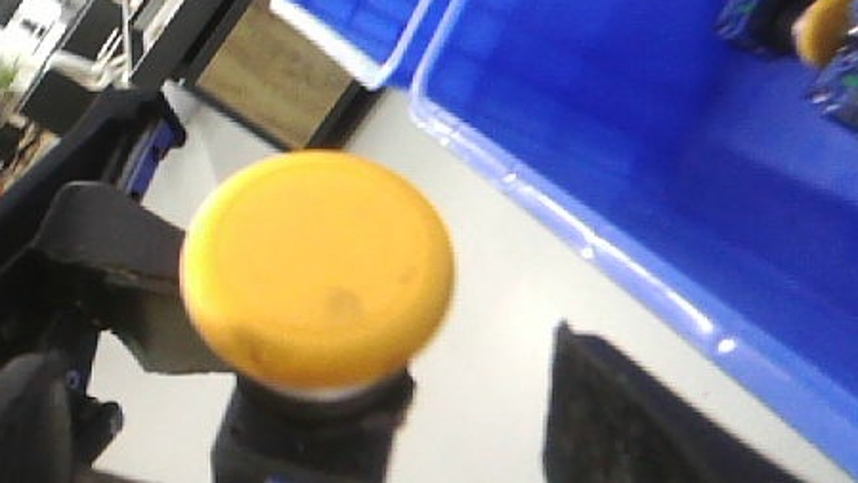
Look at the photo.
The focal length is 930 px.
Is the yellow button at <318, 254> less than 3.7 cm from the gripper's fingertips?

Yes.

